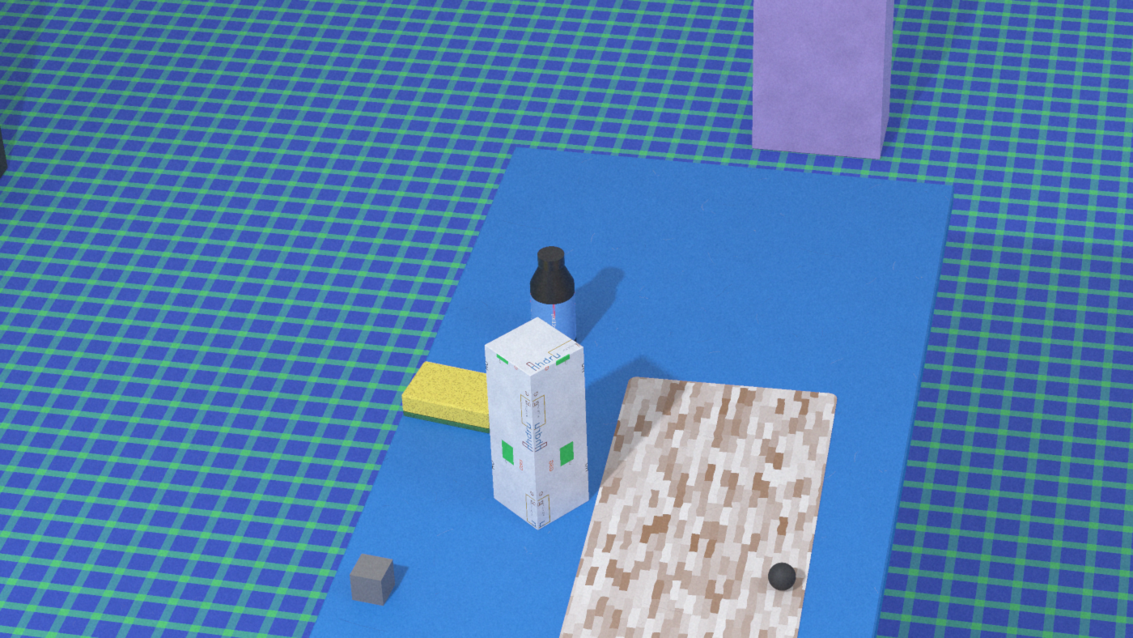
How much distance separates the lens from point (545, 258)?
2.992 metres

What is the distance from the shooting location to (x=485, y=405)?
2941mm

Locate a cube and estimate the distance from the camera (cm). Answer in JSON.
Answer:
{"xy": [372, 579], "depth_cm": 271.1}

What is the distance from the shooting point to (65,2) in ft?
16.443

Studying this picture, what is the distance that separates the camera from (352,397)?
4020 mm

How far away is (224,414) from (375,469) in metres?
0.267

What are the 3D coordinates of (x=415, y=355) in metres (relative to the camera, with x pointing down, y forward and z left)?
(0.055, 4.098, 0.227)

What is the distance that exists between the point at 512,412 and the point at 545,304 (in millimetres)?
281

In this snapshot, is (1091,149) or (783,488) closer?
(783,488)

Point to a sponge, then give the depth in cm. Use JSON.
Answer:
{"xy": [448, 397], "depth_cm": 295.5}

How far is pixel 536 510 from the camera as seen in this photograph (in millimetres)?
2799

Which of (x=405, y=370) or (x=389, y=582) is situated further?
(x=405, y=370)

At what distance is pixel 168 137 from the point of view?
4.623m

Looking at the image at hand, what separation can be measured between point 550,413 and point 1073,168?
194.0 centimetres

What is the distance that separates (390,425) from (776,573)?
4.394ft

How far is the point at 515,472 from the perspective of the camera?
110.27 inches

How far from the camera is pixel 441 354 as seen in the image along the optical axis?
3.067 m

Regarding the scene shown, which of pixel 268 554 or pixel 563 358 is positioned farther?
pixel 268 554

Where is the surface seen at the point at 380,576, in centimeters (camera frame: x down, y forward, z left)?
(25.6, 271.4, 18.5)
